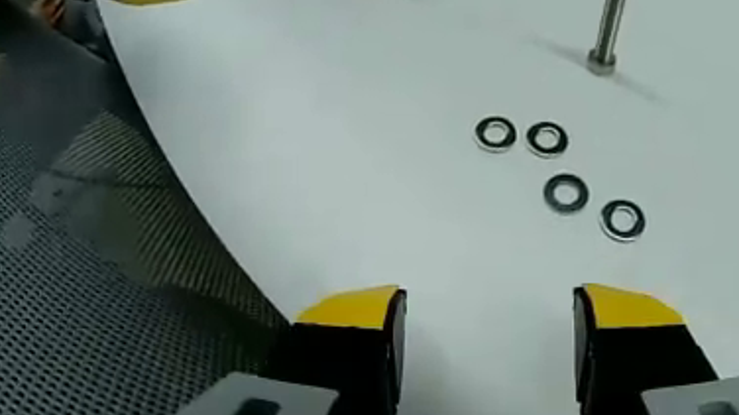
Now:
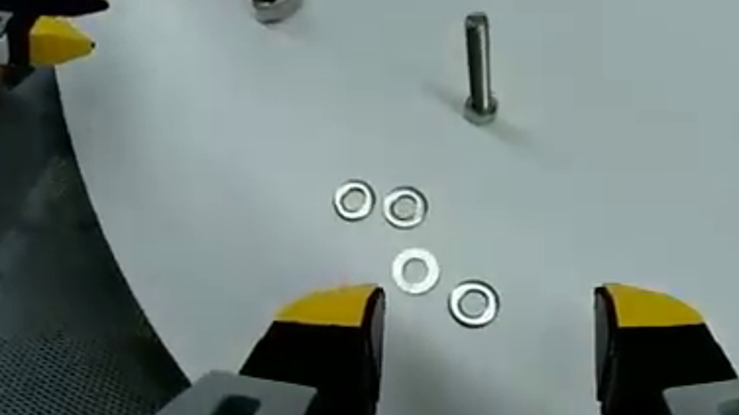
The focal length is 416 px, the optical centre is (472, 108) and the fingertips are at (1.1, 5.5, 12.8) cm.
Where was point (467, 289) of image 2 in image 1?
[615, 209]
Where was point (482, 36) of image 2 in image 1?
out of view
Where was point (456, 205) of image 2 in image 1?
[597, 138]
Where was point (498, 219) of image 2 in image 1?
[631, 150]
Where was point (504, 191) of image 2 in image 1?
[632, 129]
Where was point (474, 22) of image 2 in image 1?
out of view
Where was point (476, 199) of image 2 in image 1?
[609, 134]
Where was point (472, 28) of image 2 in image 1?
out of view
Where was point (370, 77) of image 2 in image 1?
[489, 34]
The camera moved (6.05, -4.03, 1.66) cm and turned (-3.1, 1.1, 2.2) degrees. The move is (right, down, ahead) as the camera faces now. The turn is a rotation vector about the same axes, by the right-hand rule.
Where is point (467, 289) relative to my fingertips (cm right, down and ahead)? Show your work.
In image 1: (615, 209)
Lens distortion: small
Without the rotation = (615, 209) rotated by (3.1, -1.1, -2.2) degrees = (608, 180)
Parallax in x = 608 - 467 = 141 px
Pixels from centre = 608 - 472 = 136 px
Depth = (focal length × move right - pixels from centre × move ahead) / parallax = (416 × 6.05 - 136 × 1.66) / 141 = (2516.8 - 225.76) / 141 = 2291.04 / 141 = 16.2 cm
Right of the camera ≈ -0.2 cm
Down from the camera ≈ 7.6 cm
From the fingertips = (right, down, depth) - fingertips = (-0.2, 7.6, 16.2) - (1.1, 5.5, 12.8) = (-1.3, 2.1, 3.4) cm
Between the fingers? no
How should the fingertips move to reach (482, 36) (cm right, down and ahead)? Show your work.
In image 1: out of view, so can't triangulate
Depth ≈ 16.2 cm
Right of the camera = (x - centre x) × depth / focal length = (482 - 472) × 16.2 / 416 = 0.4 cm
Down from the camera = (y - centre y) × depth / focal length = (36 - 108) × 16.2 / 416 = -2.8 cm
From the fingertips = (right, down, depth) - fingertips = (0.4, -2.8, 16.2) - (1.1, 5.5, 12.8) = (-0.7, -8.3, 3.4) cm
Between the fingers? no
